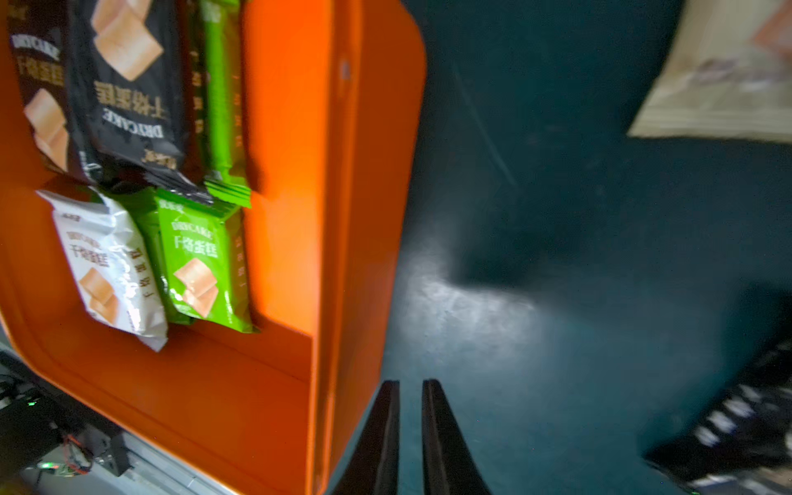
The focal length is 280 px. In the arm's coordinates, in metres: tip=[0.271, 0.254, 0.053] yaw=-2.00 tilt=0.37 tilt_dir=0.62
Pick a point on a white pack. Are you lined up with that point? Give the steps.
White pack: pixel (100, 236)
Spot straight below the gripper: (438, 330)
Offset right in the picture ≈ -0.161 m
Offset up in the picture ≈ 0.040 m
Picture right, in the arm's axes = (cos(yaw), sin(yaw)) = (cos(-2.00), sin(-2.00)) = (-0.416, -0.909)
Picture up, in the arm's axes = (-sin(yaw), cos(yaw)) = (0.909, -0.416)
Move = offset right × picture right + offset up × picture up = -0.161 × (-0.416, -0.909) + 0.040 × (0.909, -0.416) = (0.103, 0.130) m
Target = tip + move = (0.271, 0.254) + (0.103, 0.130) = (0.374, 0.384) m
Length of the move = √(0.103² + 0.130²) = 0.166 m
Lined up (within 0.02 m)? 0.166 ≥ 0.02, so no
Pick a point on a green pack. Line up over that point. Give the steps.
Green pack: pixel (201, 231)
Spot straight below the gripper: (438, 330)
Offset right in the picture ≈ -0.118 m
Offset up in the picture ≈ 0.042 m
Picture right, in the arm's axes = (cos(yaw), sin(yaw)) = (cos(-2.00), sin(-2.00)) = (-0.416, -0.909)
Picture up, in the arm's axes = (-sin(yaw), cos(yaw)) = (0.909, -0.416)
Move = offset right × picture right + offset up × picture up = -0.118 × (-0.416, -0.909) + 0.042 × (0.909, -0.416) = (0.087, 0.090) m
Target = tip + move = (0.271, 0.254) + (0.087, 0.090) = (0.358, 0.344) m
Length of the move = √(0.087² + 0.090²) = 0.125 m
Lined up already (within 0.02 m)? 0.125 ≥ 0.02, so no
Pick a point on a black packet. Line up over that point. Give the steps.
Black packet: pixel (128, 43)
Spot straight below the gripper: (438, 330)
Offset right in the picture ≈ -0.114 m
Offset up in the picture ≈ 0.114 m
Picture right, in the arm's axes = (cos(yaw), sin(yaw)) = (cos(-2.00), sin(-2.00)) = (-0.416, -0.909)
Picture up, in the arm's axes = (-sin(yaw), cos(yaw)) = (0.909, -0.416)
Move = offset right × picture right + offset up × picture up = -0.114 × (-0.416, -0.909) + 0.114 × (0.909, -0.416) = (0.151, 0.056) m
Target = tip + move = (0.271, 0.254) + (0.151, 0.056) = (0.422, 0.310) m
Length of the move = √(0.151² + 0.056²) = 0.161 m
Lined up already (within 0.02 m)? 0.161 ≥ 0.02, so no
